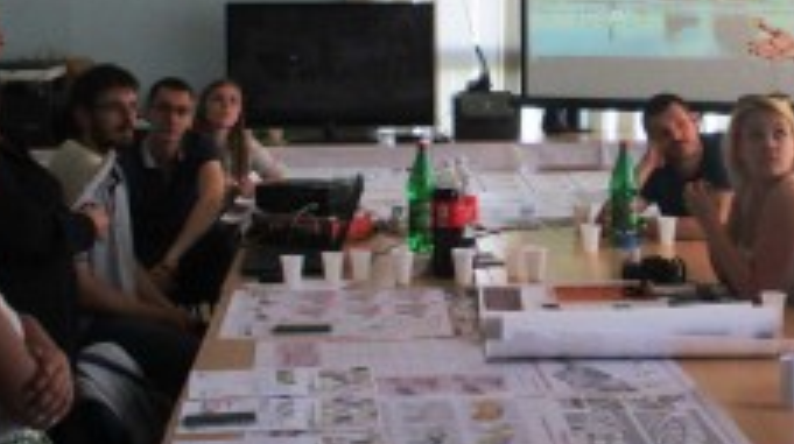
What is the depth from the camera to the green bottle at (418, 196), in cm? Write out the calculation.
Opposite edges: (420, 139), (420, 253)
Physical size across the line of sight ≈ 29.1 cm
Apparent size = 253 - 139 = 114 px
Focal length ≈ 1630 px
Distance = focal length * physical size / apparent size = 1630 * 29.1 / 114 = 416.1 cm
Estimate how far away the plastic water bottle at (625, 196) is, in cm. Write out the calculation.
Opposite edges: (620, 143), (627, 249)
Physical size across the line of sight ≈ 27.9 cm
Apparent size = sqrt((627 - 620)^2 + (249 - 143)^2) = 106 px
Distance = focal length * physical size / apparent size = 1630 * 27.9 / 106 = 429.0 cm
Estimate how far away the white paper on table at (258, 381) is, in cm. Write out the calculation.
Opposite edges: (186, 384), (317, 380)
Physical size across the line of sight ≈ 21.2 cm
Apparent size = sqrt((317 - 186)^2 + (384 - 380)^2) = 131 px
Distance = focal length * physical size / apparent size = 1630 * 21.2 / 131 = 263.8 cm
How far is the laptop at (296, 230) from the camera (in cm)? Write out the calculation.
Opposite edges: (245, 230), (350, 230)
Physical size across the line of sight ≈ 26.5 cm
Apparent size = 350 - 245 = 105 px
Distance = focal length * physical size / apparent size = 1630 * 26.5 / 105 = 411.4 cm
